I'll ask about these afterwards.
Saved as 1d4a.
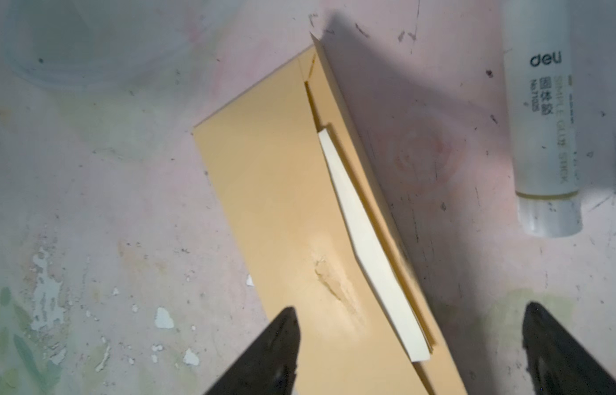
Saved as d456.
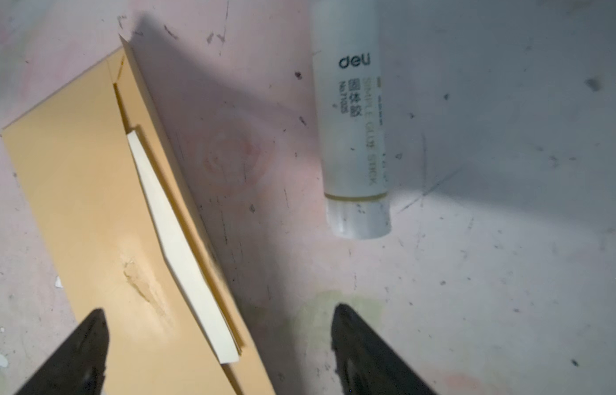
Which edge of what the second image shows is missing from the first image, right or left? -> right
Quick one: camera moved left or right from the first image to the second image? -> right
